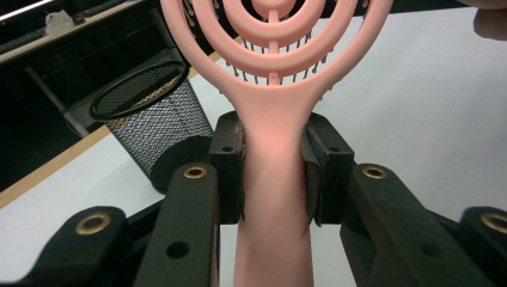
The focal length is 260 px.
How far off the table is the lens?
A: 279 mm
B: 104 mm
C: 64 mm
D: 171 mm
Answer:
D
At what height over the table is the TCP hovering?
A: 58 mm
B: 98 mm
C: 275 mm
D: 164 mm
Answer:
B
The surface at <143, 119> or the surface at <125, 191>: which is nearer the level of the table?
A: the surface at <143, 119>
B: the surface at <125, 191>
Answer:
B
